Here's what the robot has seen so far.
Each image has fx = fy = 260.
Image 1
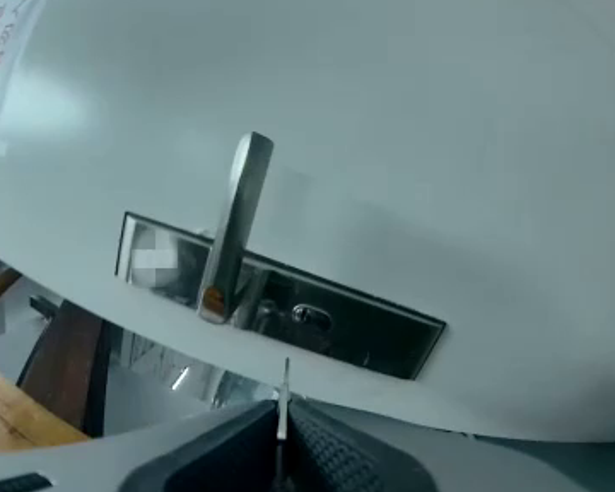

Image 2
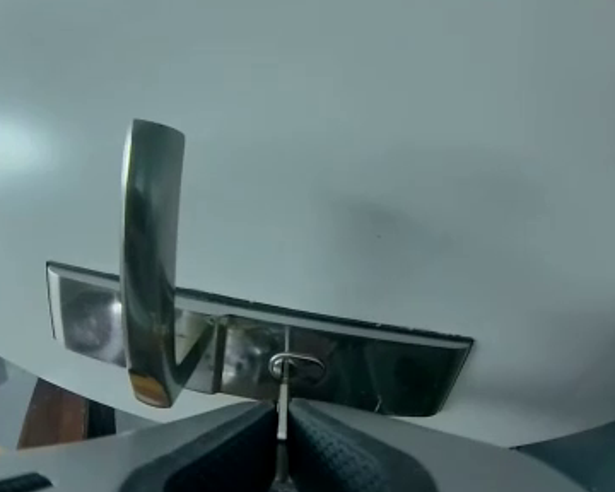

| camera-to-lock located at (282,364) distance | 16.1 centimetres. |
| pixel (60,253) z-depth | 14.8 centimetres. |
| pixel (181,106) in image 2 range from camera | 14.1 centimetres. |
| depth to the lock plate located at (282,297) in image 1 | 23.1 centimetres. |
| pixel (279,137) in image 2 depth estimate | 14.8 centimetres. |
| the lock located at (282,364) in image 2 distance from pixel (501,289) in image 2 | 17.2 centimetres. |
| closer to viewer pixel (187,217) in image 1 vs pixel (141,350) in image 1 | Pixel (187,217) in image 1. |
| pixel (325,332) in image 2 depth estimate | 16.2 centimetres. |
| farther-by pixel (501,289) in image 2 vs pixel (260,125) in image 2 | 2.6 centimetres. |
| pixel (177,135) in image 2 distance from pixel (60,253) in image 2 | 15.6 centimetres. |
